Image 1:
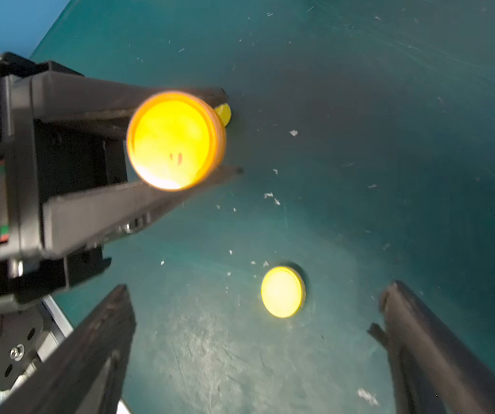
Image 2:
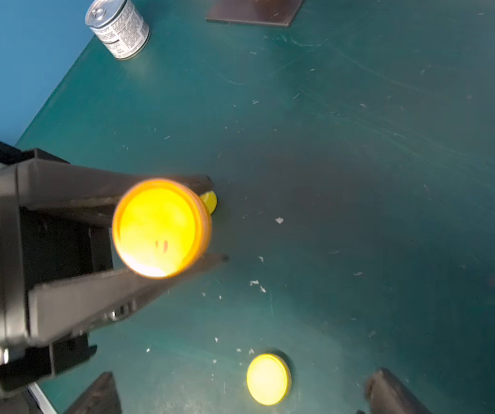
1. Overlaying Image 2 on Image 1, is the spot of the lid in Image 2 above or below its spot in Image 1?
Below
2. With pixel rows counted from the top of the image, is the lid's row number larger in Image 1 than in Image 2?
No
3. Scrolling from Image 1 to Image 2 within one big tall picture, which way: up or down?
Up
